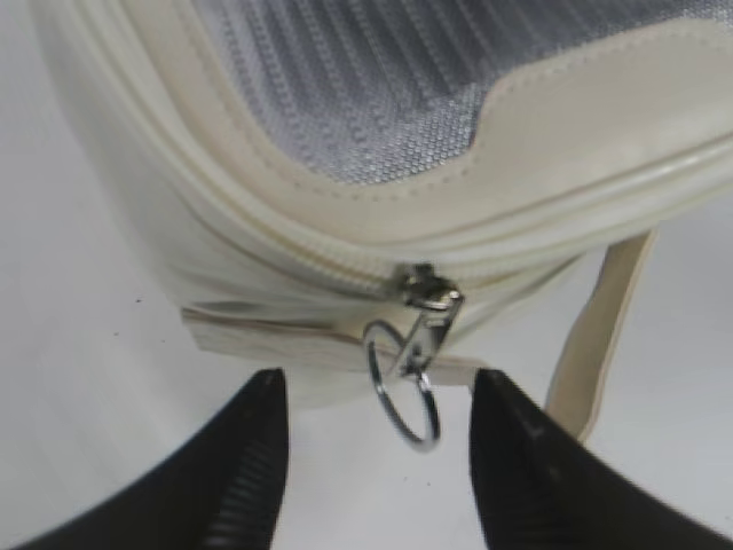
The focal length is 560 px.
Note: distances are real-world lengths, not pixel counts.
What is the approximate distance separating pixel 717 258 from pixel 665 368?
0.066 meters

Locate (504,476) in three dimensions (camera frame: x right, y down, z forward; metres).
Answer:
(0.023, 0.037, 0.095)

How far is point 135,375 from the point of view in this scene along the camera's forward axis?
0.217 meters

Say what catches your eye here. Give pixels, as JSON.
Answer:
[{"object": "zipper", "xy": [299, 258]}, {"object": "silver slider", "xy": [430, 290]}]

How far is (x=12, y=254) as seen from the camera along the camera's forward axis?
228 millimetres

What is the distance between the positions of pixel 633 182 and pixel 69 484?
203 mm

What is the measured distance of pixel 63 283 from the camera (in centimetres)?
22.6

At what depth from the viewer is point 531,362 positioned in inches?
9.49

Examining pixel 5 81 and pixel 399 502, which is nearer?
pixel 399 502

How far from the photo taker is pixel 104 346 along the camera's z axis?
219mm

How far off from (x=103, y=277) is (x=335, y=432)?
112mm

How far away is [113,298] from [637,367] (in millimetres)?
222

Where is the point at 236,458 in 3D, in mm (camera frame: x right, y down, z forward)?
(-19, 30, 83)

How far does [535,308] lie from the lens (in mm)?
251

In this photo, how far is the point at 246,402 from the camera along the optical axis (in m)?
0.100

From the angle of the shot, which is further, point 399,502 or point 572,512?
point 399,502

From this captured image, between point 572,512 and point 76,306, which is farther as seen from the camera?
point 76,306

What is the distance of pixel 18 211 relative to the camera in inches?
9.26
